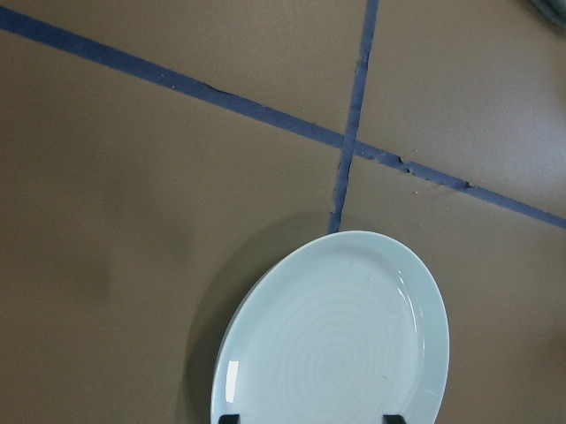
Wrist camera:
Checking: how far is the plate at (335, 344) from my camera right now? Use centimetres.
Around 27.8 centimetres.

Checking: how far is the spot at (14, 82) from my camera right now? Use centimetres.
Around 18.4 centimetres.

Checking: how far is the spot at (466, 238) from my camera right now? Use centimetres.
Around 34.5 centimetres.

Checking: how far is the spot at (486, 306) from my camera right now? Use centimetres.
Around 36.3 centimetres.

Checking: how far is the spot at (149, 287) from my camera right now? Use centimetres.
Around 21.8 centimetres.

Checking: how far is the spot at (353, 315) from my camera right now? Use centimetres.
Around 28.5 centimetres.

